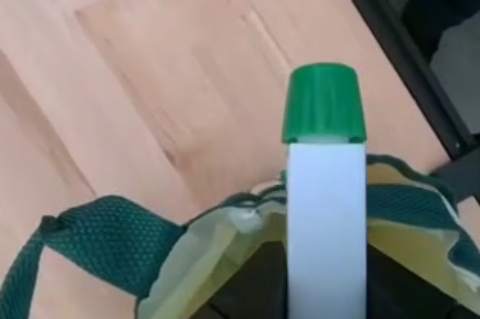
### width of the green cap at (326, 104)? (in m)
Roughly 0.014 meters.

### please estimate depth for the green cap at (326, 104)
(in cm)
Roughly 8.9 centimeters.

